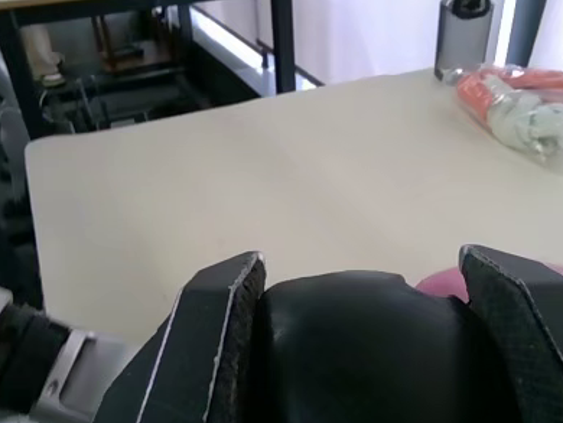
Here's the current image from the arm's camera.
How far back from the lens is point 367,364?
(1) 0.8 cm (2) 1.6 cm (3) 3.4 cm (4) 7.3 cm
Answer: 4
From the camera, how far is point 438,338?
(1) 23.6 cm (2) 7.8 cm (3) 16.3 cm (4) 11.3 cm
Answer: 2
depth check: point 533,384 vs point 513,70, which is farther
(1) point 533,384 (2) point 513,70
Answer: 2
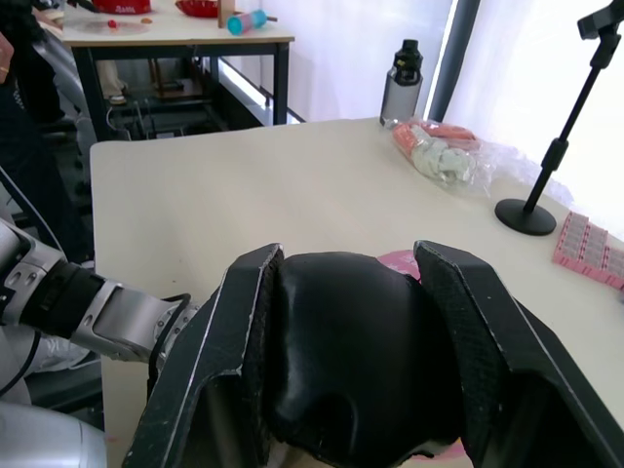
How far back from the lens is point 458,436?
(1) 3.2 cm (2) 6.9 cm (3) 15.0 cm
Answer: 2
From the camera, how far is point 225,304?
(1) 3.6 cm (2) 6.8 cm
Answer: 2
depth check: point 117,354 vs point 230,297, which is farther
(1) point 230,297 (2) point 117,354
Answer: 2
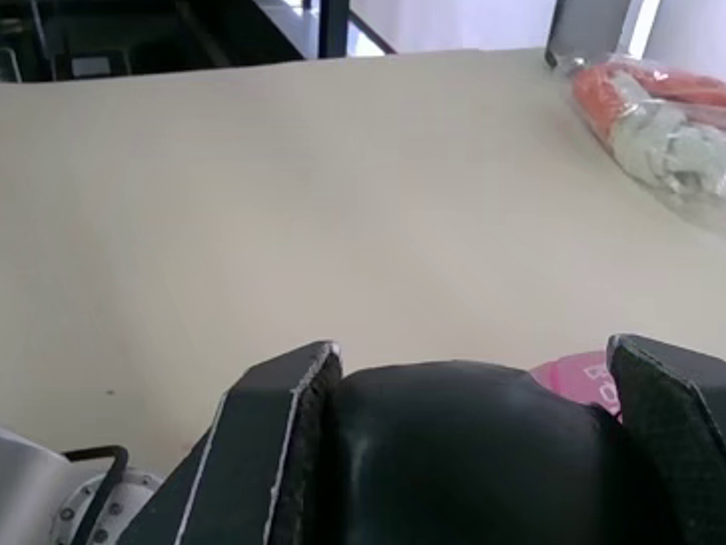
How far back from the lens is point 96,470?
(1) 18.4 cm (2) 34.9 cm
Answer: 2
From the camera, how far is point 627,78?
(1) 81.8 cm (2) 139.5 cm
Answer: 1
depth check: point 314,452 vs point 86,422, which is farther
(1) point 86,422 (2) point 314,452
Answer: 1
